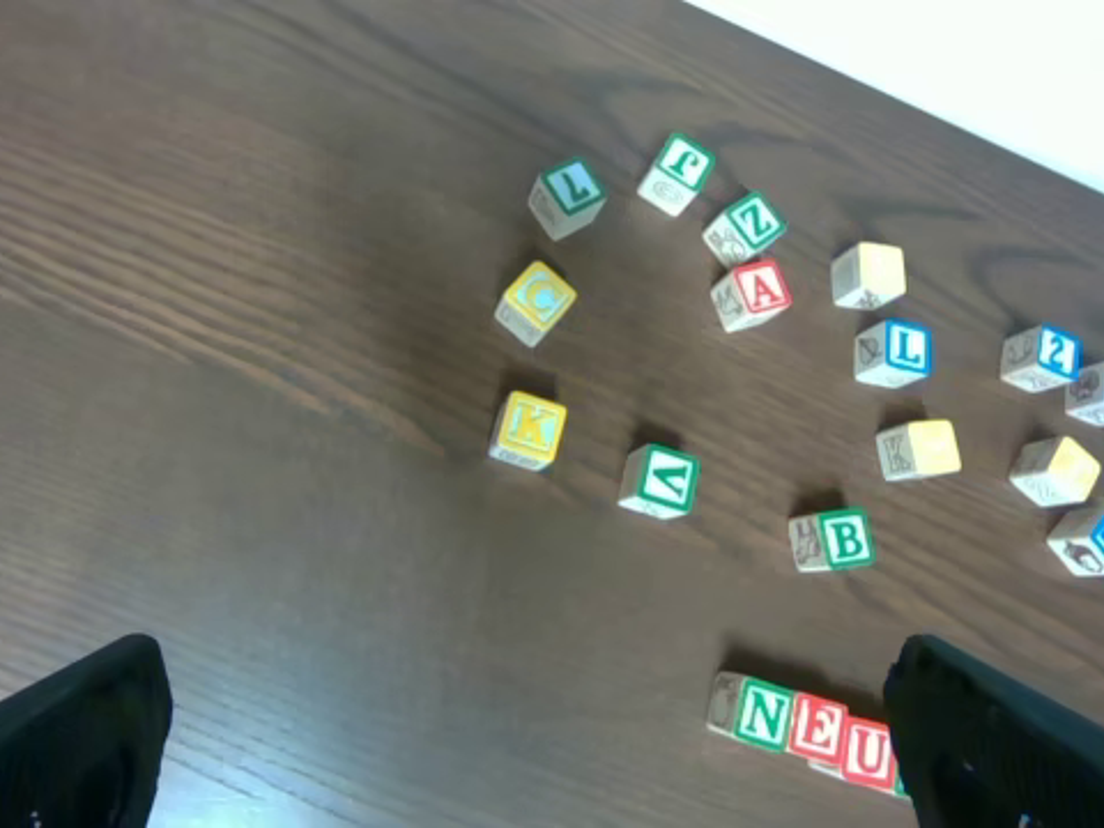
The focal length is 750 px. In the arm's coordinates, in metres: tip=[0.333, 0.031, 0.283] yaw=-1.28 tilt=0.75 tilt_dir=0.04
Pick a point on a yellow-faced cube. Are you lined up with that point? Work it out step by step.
Yellow-faced cube: pixel (530, 417)
Where the gripper would land if lowered straight down: (383, 633)
Error right in the picture ~ 0.066 m
Error up in the picture ~ 0.106 m
Picture right, in the arm's axes = (cos(yaw), sin(yaw)) = (cos(-1.28), sin(-1.28)) = (0.287, -0.958)
Picture up, in the arm's axes = (-sin(yaw), cos(yaw)) = (0.958, 0.287)
Move = error right * picture right + error up * picture up = 0.066 * (0.287, -0.958) + 0.106 * (0.958, 0.287) = (0.120, -0.033) m
Goal = tip + move = (0.333, 0.031) + (0.120, -0.033) = (0.453, -0.002) m
Distance to move = sqrt(0.120**2 + (-0.033)**2) = 0.124 m
Lined up (within 0.02 m)? 0.124 >= 0.02, so no
